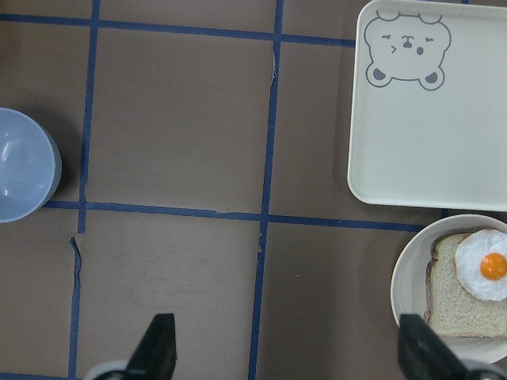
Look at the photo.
After a quarter turn to the left, which edge would the bread at (455, 314) be closer to, the bottom or top?
A) bottom
B) top
B)
In a 180-degree rotated copy of this photo, is the gripper to the right of the bread at (455, 314)?
A) no
B) yes
B)
